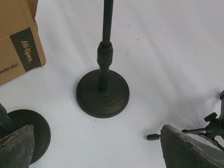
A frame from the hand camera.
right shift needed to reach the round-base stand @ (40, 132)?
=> no
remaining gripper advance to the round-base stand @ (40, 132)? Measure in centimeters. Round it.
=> 13 cm
